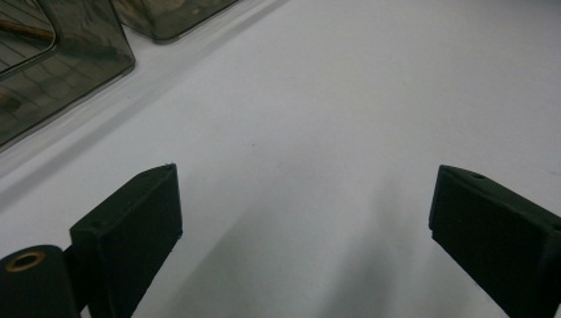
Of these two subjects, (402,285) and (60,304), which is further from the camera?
(402,285)

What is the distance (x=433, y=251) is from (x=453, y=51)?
0.517 feet

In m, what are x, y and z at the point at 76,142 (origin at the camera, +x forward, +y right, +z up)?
(0.145, -0.104, 0.009)

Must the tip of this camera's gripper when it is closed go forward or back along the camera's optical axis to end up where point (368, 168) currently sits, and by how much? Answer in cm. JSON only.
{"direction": "forward", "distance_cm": 2.9}

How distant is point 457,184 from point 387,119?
3.57 inches

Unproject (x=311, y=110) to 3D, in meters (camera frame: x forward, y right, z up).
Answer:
(0.165, 0.018, 0.028)

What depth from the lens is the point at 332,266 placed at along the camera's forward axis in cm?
11.4

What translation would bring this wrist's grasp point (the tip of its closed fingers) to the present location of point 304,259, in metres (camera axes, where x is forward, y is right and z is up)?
(0.002, 0.000, -0.033)

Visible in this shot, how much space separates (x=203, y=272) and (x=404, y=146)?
115 millimetres

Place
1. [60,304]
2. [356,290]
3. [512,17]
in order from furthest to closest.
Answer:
[512,17], [356,290], [60,304]

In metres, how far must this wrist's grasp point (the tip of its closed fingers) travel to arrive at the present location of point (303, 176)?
0.03

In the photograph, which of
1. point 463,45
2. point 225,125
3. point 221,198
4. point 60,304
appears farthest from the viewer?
point 463,45

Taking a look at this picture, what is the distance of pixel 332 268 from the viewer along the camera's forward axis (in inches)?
4.47

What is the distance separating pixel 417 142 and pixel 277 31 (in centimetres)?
12.8

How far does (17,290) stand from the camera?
0.154ft

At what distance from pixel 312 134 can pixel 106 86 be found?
125mm

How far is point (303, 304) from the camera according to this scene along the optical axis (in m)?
0.11

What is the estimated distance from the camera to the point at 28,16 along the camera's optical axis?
202 mm

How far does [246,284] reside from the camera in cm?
10.9

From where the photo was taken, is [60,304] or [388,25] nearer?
[60,304]

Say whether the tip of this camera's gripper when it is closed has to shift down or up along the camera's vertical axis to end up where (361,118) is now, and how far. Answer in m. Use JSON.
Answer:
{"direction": "up", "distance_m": 0.030}

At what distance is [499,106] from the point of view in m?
0.17

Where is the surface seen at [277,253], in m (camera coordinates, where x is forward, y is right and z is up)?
(0.116, -0.001, -0.038)

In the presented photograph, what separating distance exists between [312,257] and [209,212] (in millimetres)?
48

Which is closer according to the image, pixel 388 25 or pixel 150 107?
pixel 150 107

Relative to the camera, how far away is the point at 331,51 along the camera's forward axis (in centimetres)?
20.0

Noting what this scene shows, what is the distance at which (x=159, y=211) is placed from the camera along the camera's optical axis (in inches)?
3.01
